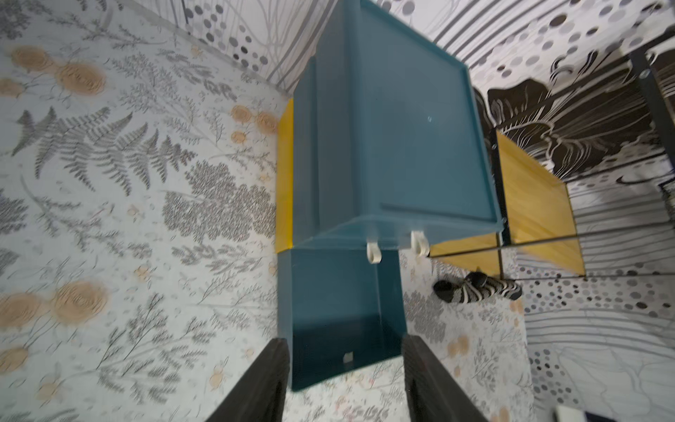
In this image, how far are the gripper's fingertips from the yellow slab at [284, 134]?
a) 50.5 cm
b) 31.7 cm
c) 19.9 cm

b

